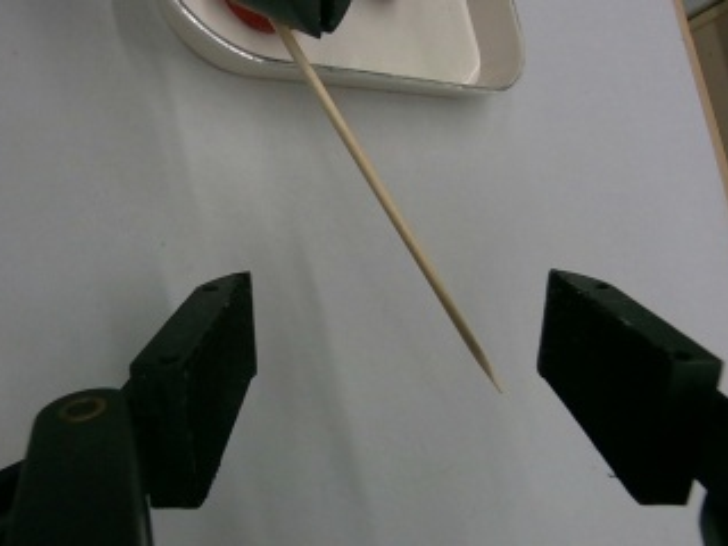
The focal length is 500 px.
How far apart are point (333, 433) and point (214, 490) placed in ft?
0.12

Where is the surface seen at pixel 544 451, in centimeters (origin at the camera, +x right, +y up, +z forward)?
(7.0, -7.0, 19.3)

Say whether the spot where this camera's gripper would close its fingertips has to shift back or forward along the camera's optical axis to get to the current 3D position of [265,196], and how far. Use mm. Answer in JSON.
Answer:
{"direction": "forward", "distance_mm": 32}

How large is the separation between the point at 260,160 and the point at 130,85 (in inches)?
1.52

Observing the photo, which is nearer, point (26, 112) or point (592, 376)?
point (592, 376)

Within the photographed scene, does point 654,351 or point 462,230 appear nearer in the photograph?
point 654,351

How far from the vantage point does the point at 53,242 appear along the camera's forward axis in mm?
111

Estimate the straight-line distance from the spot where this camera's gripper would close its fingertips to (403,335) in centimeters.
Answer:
5.4

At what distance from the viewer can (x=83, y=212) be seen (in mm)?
115

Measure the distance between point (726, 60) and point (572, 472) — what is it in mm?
1392

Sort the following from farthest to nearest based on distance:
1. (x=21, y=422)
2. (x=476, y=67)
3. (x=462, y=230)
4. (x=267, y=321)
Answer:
(x=476, y=67) > (x=462, y=230) > (x=267, y=321) > (x=21, y=422)

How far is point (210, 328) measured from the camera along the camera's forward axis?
7.1cm

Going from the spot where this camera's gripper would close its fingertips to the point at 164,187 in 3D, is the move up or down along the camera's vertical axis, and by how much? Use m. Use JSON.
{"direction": "up", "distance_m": 0.029}

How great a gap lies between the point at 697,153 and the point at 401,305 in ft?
0.96

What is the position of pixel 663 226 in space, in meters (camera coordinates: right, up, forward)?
(0.175, 0.027, 0.291)

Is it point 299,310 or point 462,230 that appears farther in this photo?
point 462,230

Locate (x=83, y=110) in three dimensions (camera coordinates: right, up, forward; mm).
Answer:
(-69, 40, 120)

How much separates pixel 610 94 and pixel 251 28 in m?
0.22

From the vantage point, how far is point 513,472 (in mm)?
181

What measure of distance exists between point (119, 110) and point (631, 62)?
0.31 m

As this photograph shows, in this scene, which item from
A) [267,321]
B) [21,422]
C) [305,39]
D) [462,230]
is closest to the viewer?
[21,422]

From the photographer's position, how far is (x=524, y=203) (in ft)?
0.71

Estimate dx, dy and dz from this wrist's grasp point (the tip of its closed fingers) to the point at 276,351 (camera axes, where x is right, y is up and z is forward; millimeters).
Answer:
(-31, -15, 24)

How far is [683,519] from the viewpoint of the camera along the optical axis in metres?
0.24

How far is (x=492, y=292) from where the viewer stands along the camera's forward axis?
0.19 metres

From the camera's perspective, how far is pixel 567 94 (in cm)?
25.7

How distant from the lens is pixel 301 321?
14.3 cm
